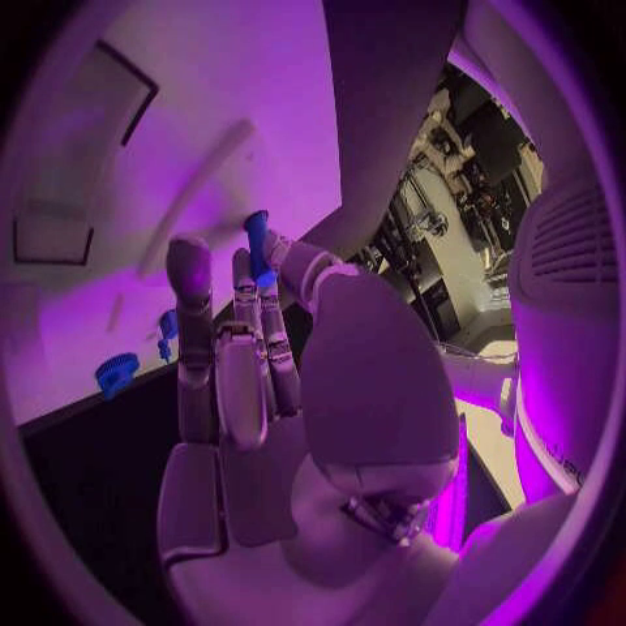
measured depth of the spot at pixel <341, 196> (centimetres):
20.3
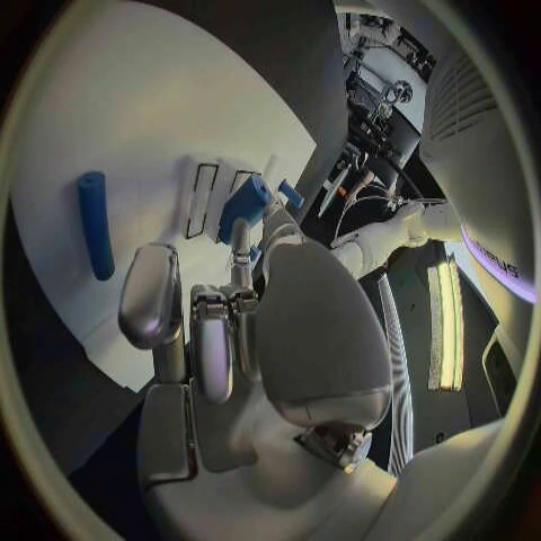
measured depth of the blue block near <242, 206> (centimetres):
13.1
